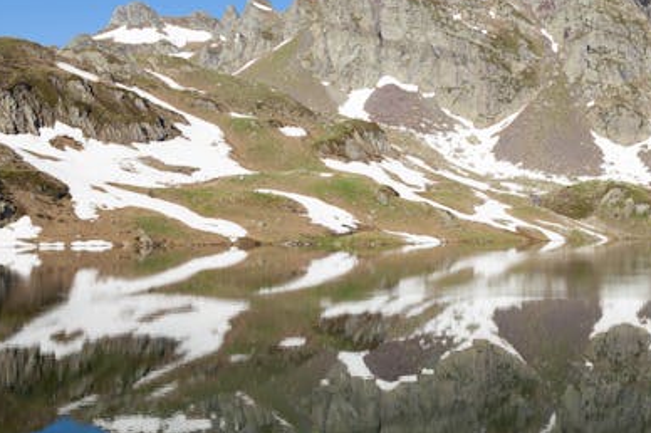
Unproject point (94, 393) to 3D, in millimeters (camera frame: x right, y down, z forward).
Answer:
(-10875, 8508, 38334)

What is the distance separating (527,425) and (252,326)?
29.2 m

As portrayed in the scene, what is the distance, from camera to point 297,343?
50.3 metres

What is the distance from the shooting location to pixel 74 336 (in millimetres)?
52558

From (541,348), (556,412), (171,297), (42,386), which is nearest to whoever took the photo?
(556,412)

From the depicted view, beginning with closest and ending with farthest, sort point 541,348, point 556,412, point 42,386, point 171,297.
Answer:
point 556,412 < point 42,386 < point 541,348 < point 171,297

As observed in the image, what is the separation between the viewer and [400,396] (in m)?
36.5

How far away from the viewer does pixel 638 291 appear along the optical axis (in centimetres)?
7597

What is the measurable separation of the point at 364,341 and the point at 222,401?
16.0 m

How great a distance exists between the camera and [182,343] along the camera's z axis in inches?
1974

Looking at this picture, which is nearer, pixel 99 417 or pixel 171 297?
pixel 99 417

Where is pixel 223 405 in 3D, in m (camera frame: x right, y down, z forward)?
(-4.57, 8.70, 36.09)

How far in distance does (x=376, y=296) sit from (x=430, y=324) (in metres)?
18.2

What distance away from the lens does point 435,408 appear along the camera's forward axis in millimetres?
34336

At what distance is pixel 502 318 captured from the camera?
59.7 m

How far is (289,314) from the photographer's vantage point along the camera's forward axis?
62.8 metres

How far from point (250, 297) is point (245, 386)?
1344 inches

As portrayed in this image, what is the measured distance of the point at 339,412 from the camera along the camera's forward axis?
34319 mm

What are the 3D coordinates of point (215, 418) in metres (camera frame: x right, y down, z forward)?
(-4.66, 8.77, 34.02)

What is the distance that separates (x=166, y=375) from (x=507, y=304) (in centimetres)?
3523

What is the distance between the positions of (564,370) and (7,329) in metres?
37.4

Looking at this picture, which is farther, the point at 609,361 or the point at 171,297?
the point at 171,297
